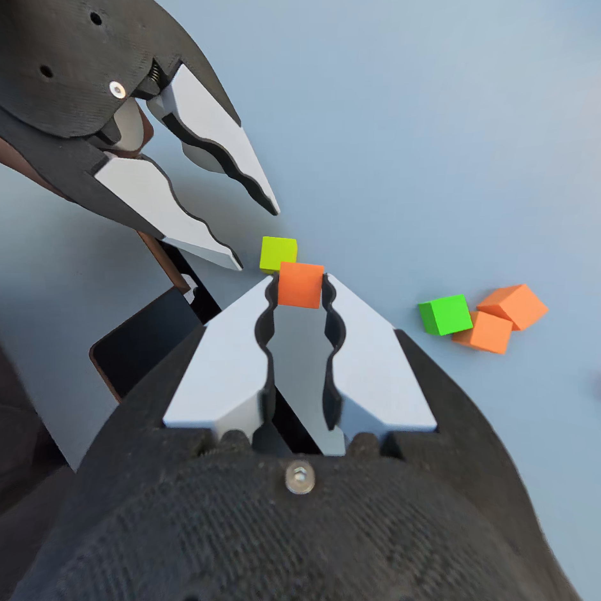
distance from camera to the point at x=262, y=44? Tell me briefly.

About 23.6cm.

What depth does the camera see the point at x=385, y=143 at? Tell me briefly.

The point at x=385, y=143 sits about 22.6cm away.

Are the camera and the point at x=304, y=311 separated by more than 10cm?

yes

